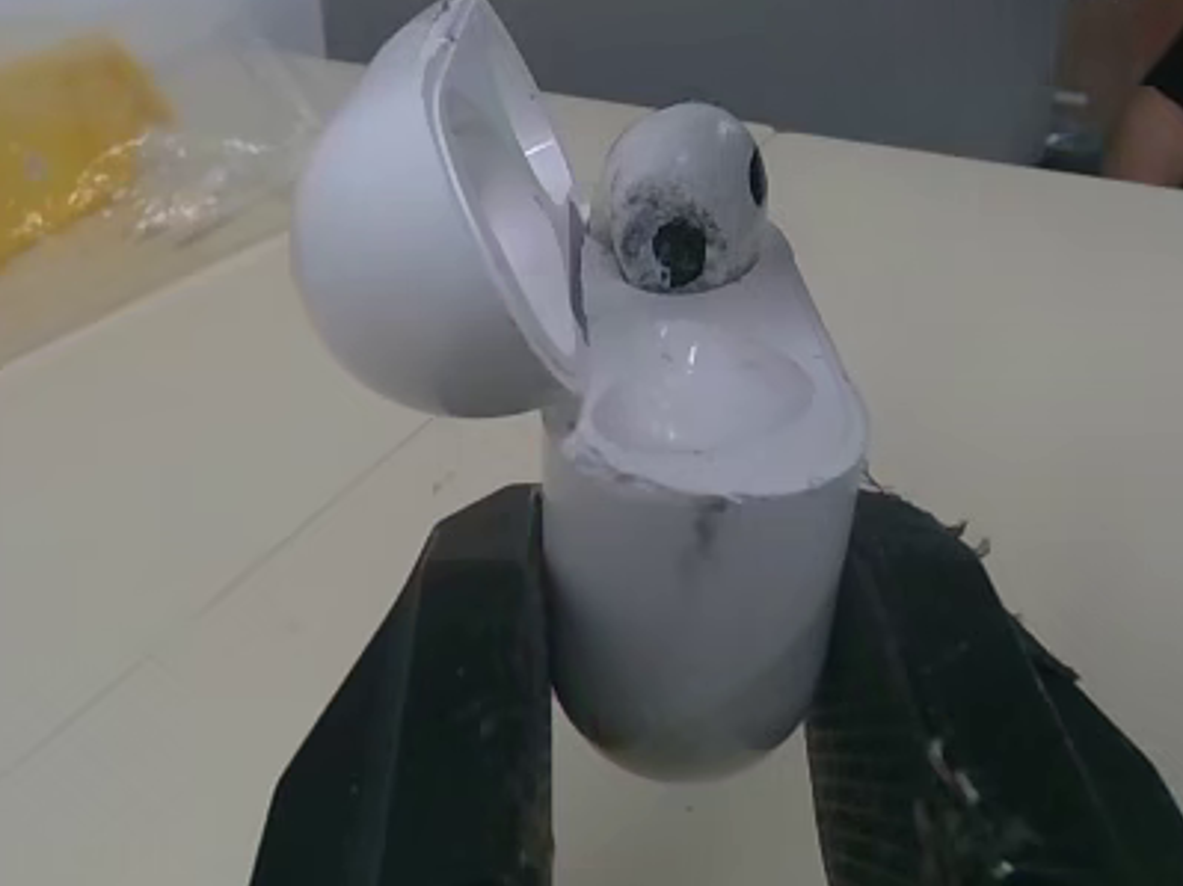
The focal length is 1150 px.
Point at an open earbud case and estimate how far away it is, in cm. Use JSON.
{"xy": [701, 484], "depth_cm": 6.7}
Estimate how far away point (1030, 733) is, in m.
0.063
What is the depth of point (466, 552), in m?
0.077
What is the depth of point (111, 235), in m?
0.443
